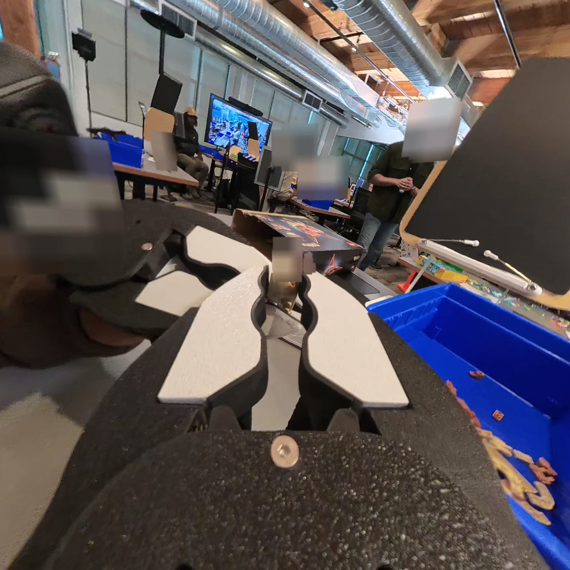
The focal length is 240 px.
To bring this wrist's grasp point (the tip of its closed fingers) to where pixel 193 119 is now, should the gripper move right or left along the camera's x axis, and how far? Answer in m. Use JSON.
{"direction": "left", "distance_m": 1.390}

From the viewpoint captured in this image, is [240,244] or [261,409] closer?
[240,244]

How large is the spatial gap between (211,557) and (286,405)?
234 millimetres

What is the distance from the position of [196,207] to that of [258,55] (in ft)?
11.696

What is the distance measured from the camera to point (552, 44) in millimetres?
2941

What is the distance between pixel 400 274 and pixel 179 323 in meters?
4.308

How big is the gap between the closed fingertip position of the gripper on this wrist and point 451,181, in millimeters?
552

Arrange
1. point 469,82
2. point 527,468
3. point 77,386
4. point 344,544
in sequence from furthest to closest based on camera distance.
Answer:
point 469,82, point 527,468, point 77,386, point 344,544

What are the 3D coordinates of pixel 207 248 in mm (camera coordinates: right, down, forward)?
(-50, -23, 155)

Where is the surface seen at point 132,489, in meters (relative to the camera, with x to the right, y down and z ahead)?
(-0.028, 0.038, 0.044)

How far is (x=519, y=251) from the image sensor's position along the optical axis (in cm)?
43.2

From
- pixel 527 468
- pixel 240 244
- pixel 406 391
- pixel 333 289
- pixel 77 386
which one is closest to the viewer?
pixel 406 391

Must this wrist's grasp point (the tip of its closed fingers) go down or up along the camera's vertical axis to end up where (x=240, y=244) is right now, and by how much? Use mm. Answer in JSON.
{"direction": "up", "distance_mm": 19}

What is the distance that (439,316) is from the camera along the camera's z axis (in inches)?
16.30

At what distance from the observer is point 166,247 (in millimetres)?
156

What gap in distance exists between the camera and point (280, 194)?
2362 mm

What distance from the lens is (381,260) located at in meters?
4.379

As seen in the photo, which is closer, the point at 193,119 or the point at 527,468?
the point at 527,468

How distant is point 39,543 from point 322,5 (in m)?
5.781

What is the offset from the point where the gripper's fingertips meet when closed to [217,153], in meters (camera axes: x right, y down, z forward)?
(-1.189, -2.300, 4.050)

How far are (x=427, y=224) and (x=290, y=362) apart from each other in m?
0.445

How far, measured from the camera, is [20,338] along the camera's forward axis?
17.8 cm

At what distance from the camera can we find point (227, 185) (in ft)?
13.803

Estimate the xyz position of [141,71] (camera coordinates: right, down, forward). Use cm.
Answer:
(-297.7, -443.6, 495.9)

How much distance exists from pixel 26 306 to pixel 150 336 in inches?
4.76

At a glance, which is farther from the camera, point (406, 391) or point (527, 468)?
point (527, 468)

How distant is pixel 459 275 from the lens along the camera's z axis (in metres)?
1.538
